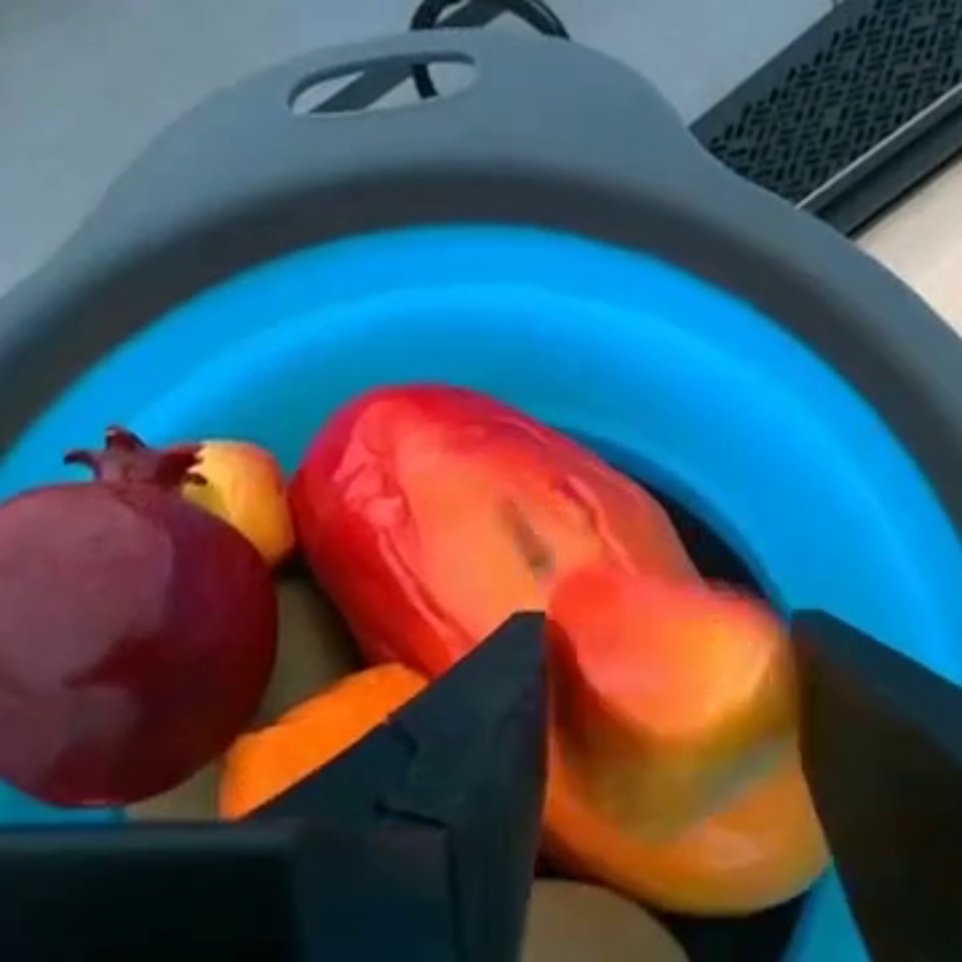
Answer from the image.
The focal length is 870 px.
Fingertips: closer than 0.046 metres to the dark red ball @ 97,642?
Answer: No
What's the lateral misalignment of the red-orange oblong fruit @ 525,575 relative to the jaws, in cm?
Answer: Just about 1.9 centimetres left.
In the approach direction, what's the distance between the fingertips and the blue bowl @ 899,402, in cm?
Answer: Roughly 2.5 centimetres ahead of the tips.
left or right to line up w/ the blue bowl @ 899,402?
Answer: Pretty sure it's right.
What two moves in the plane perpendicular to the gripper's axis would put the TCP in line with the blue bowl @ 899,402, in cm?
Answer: Move the gripper 3.5 centimetres right and 2.5 centimetres up.
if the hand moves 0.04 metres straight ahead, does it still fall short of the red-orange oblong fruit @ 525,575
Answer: No
